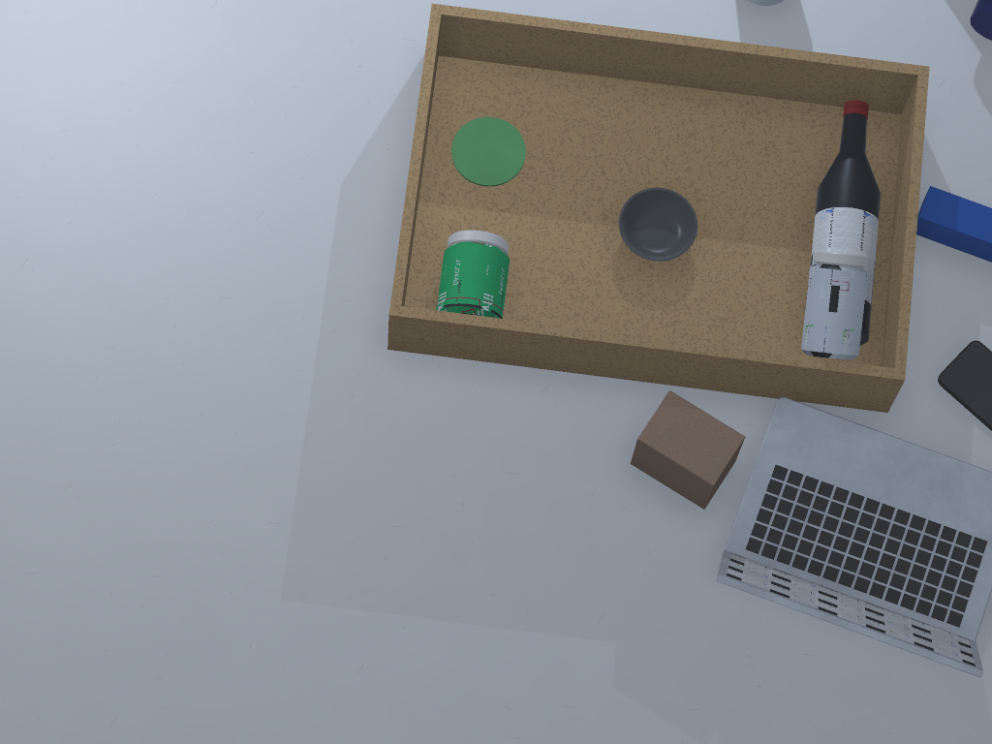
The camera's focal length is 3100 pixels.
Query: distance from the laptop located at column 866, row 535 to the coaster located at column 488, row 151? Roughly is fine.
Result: That's roughly 2 feet.
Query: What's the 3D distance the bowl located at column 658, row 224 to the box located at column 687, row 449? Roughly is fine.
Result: I'd say 1 foot.
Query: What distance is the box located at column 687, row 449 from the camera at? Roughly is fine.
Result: 12 feet from the camera.
